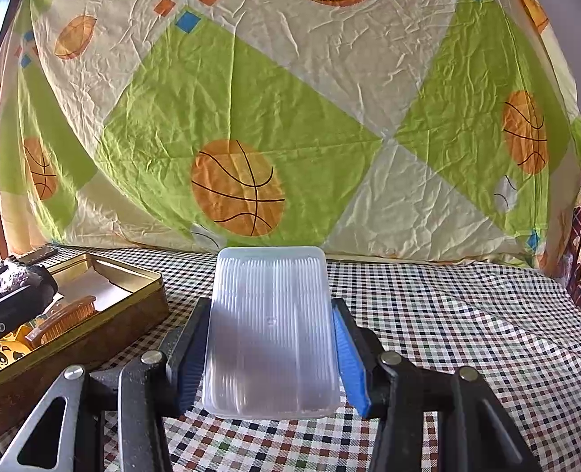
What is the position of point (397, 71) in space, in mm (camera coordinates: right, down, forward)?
(175, -259, 356)

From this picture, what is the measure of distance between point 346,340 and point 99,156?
564 mm

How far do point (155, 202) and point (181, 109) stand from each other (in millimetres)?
176

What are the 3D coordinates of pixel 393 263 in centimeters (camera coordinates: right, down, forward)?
(17.9, 4.7, 45.3)

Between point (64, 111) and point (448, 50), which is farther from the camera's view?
point (64, 111)

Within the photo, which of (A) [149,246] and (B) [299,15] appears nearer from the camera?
(B) [299,15]

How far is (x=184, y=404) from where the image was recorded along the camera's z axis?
66 mm

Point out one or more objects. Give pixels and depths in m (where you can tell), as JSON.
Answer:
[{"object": "clear ribbed plastic box", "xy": [271, 332]}, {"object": "brown comb", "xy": [63, 321], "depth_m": 0.197}]

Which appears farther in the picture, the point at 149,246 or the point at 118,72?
the point at 149,246

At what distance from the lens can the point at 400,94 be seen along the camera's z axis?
0.367 metres

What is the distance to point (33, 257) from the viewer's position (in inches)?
16.36

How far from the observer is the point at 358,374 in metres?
0.074

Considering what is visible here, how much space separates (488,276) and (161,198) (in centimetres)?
58.7

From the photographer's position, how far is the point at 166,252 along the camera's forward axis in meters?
0.502

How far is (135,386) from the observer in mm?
58

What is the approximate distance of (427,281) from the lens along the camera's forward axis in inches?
15.22

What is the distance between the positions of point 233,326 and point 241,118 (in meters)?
0.367

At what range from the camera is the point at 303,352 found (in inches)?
3.91
